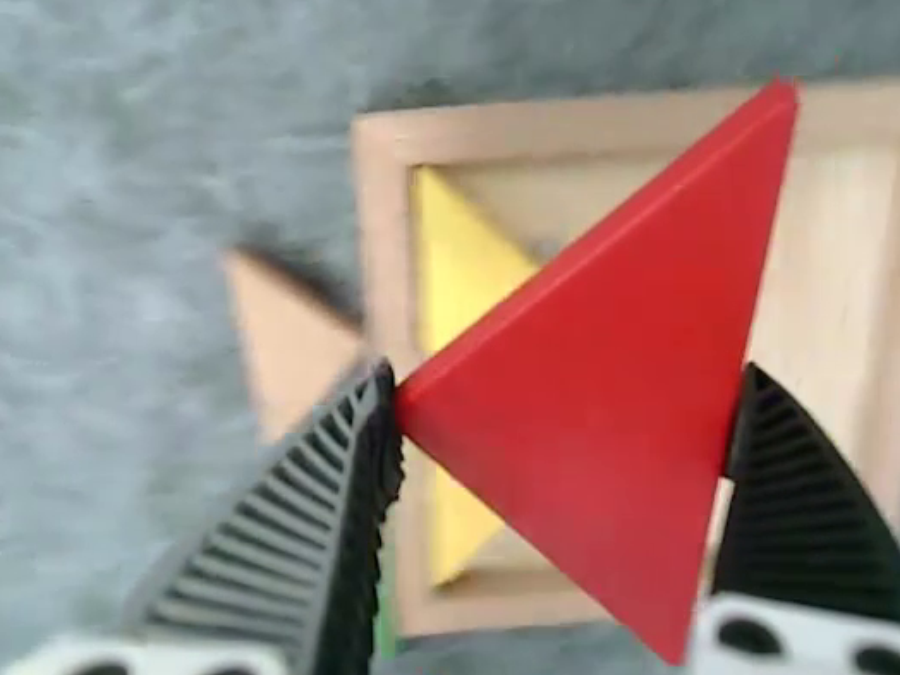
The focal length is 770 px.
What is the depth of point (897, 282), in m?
0.157
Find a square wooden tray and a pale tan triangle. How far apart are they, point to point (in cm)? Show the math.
Square wooden tray: pixel (845, 325), depth ~ 16.0 cm
Pale tan triangle: pixel (301, 346), depth ~ 16.0 cm
Offset in the image plane ~ 11.2 cm
Depth offset = 16.0 - 16.0 = 0.0 cm
Total distance = sqrt(offset in the image plane**2 + depth offset**2) = sqrt(11.2**2 + 0.0**2) = 11.2 cm
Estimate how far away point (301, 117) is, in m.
0.150
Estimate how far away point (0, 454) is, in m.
0.176
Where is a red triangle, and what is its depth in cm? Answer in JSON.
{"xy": [579, 407], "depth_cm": 11.3}
